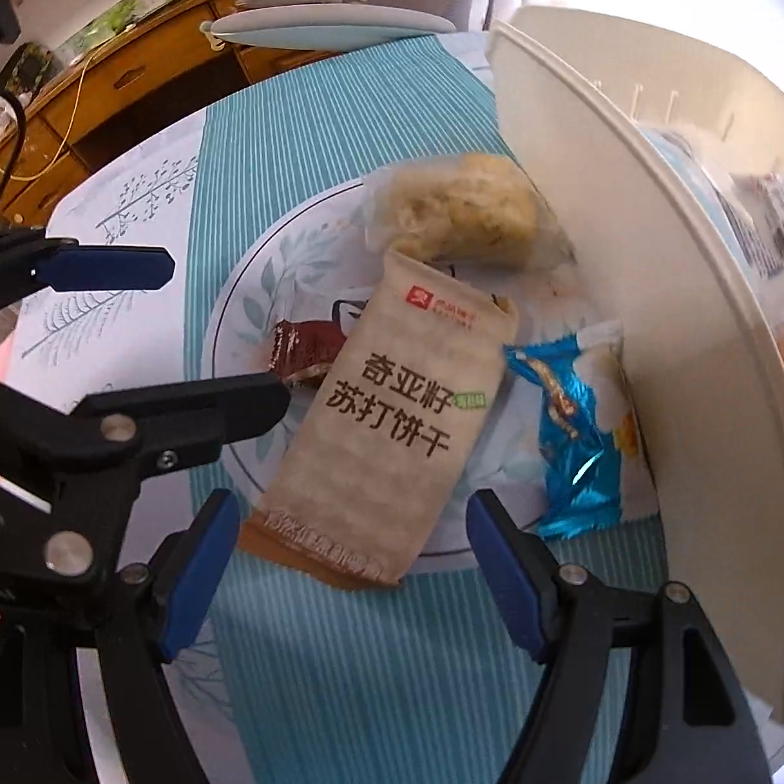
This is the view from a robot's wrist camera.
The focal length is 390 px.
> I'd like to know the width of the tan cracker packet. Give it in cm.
6 cm
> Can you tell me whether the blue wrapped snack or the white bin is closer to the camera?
the white bin
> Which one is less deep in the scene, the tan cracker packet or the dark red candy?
the tan cracker packet
